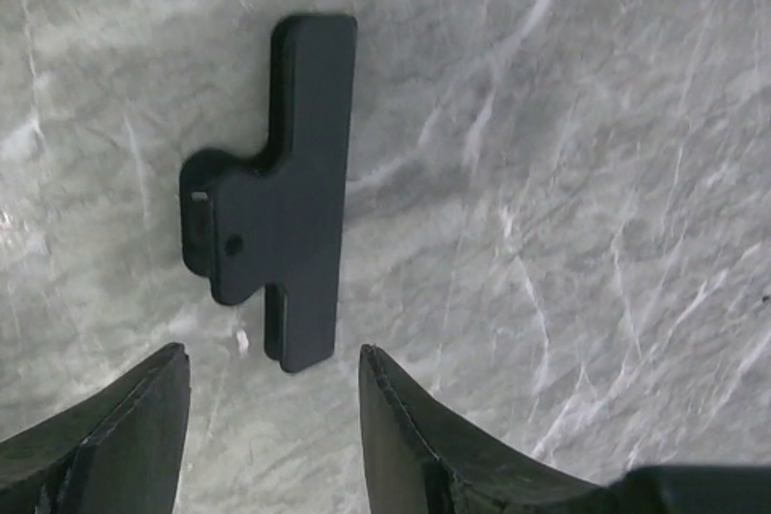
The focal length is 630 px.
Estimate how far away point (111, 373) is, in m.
0.186
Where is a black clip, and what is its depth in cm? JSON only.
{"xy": [261, 216], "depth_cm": 15.8}
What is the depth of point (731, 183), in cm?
21.8
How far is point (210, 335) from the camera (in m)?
0.189
